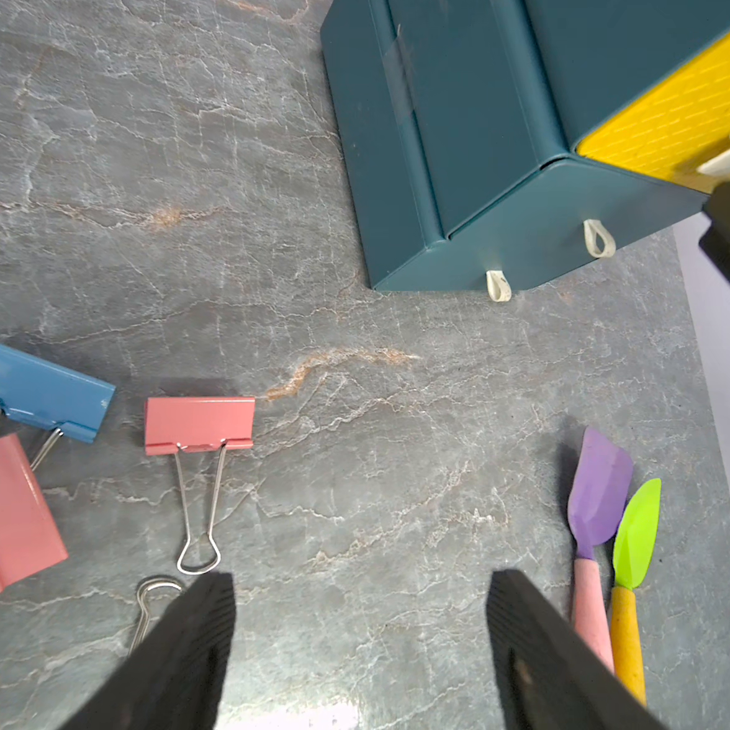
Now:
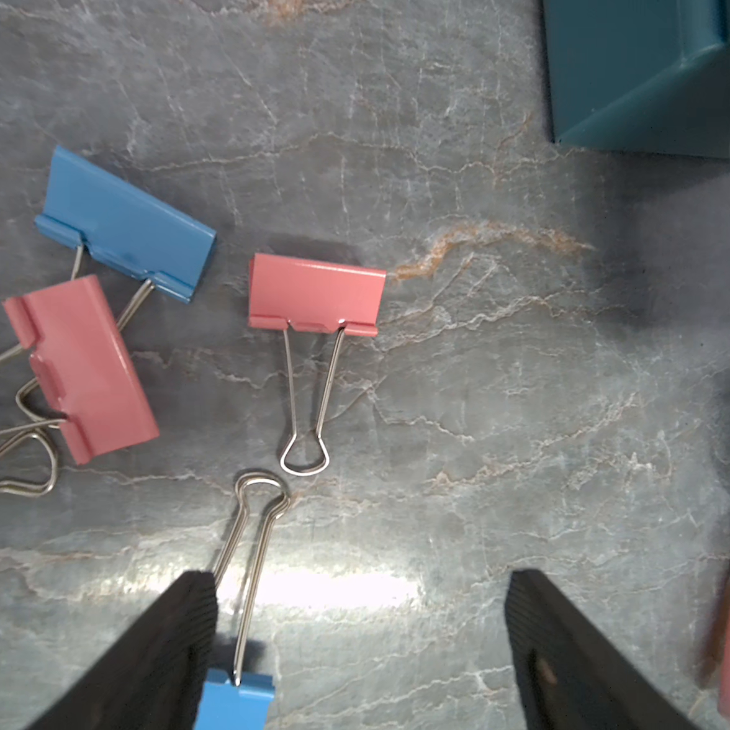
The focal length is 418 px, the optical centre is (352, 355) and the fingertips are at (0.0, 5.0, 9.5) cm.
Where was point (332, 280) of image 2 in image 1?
[212, 409]
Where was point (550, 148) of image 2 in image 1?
[375, 292]
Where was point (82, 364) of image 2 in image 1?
[0, 506]
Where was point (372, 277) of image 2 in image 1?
[244, 402]
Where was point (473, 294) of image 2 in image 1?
[330, 403]
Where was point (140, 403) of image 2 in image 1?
[51, 533]
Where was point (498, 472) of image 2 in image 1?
[368, 543]
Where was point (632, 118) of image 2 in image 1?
[420, 273]
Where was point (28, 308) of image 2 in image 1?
out of view
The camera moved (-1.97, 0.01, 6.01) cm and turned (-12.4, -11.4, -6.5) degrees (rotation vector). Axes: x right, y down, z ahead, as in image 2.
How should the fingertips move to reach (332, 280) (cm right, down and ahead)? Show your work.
Same point in image 1: (212, 409)
Lens distortion: small
With the camera's turn undone = (212, 409) rotated by (12.4, 11.4, 6.5) degrees = (300, 307)
Disparity in x = 300 - 332 = -32 px
Pixels from centre = 300 - 352 = -52 px
Depth = (focal length · move right - pixels from centre · move ahead) / disparity = (418 · (-1.97) - (-52) · 6.01) / (-32) = (-823.46 - (-312.52)) / (-32) = -510.94 / (-32) = 16.0 cm
Right of the camera ≈ -0.8 cm
Down from the camera ≈ -2.7 cm
Offset = (right, down, depth) - fingertips = (-0.8, -2.7, 16.0) - (0.0, 5.0, 9.5) = (-0.8, -7.7, 6.5) cm
Would the fingertips close on that exact spot? no
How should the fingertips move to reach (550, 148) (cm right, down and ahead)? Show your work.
Same point in image 1: (375, 292)
Lens distortion: small
With the camera's turn undone = (375, 292) rotated by (12.4, 11.4, 6.5) degrees = (478, 199)
Disparity in x = 478 - 550 = -72 px
Pixels from centre = 478 - 352 = 126 px
Depth = (focal length · move right - pixels from centre · move ahead) / disparity = (418 · (-1.97) - 126 · 6.01) / (-72) = (-823.46 - 757.26) / (-72) = -1580.72 / (-72) = 22.0 cm
Right of the camera ≈ 10.4 cm
Down from the camera ≈ -10.2 cm
Offset = (right, down, depth) - fingertips = (10.4, -10.2, 22.0) - (0.0, 5.0, 9.5) = (10.4, -15.2, 12.5) cm
Would the fingertips close on that exact spot? no
